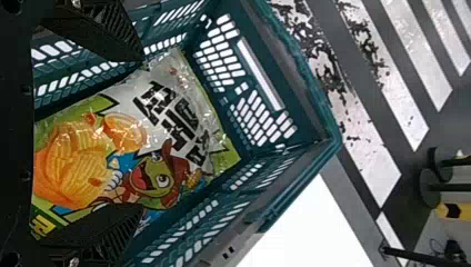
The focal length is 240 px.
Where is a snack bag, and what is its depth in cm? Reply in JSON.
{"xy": [134, 147], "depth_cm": 23.8}
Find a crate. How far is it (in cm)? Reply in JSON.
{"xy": [203, 19], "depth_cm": 28.1}
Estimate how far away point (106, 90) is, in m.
0.25
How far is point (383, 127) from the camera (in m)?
1.89
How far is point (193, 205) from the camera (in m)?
0.29
